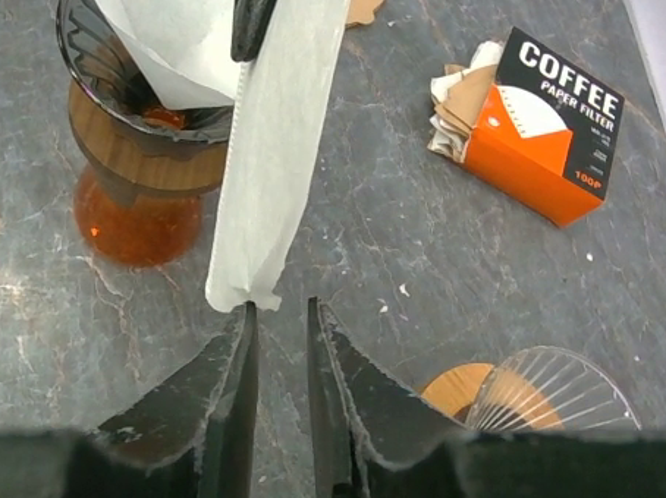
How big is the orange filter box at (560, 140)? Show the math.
Physical span ~ 12.6 cm
Endpoints: (488, 96), (609, 170)
Span in pixels = sqrt((609 - 488)**2 + (170 - 96)**2) = 142 px
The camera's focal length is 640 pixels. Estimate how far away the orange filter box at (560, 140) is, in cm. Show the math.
Distance = focal length * physical span / span in pixels = 640 * 12.6 / 142 = 56.8 cm
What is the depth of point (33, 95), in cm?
46.4
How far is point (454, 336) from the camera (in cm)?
50.8
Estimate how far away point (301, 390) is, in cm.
45.2
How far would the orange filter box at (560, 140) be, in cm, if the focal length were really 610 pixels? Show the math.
Distance = focal length * physical span / span in pixels = 610 * 12.6 / 142 = 54.1 cm
